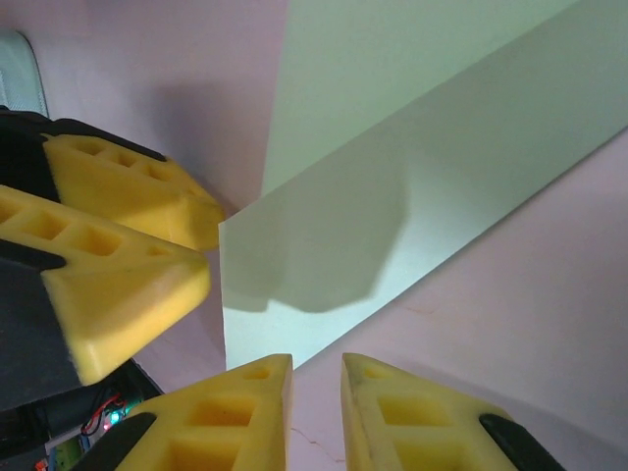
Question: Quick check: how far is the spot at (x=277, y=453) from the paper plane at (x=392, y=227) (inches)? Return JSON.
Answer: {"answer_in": 2.2}

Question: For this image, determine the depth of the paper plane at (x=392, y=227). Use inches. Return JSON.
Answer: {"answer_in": 3.8}

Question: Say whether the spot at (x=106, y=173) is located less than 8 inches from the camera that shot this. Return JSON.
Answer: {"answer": true}

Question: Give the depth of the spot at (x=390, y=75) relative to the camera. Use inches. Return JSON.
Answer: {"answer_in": 3.6}

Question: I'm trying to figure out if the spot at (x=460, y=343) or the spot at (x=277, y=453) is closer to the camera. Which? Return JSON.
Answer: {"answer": "spot at (x=277, y=453)"}

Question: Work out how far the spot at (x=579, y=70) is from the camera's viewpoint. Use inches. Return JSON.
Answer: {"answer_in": 2.6}

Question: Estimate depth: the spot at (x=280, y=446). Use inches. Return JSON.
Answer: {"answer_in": 2.8}

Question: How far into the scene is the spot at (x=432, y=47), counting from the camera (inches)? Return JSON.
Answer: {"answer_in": 3.2}

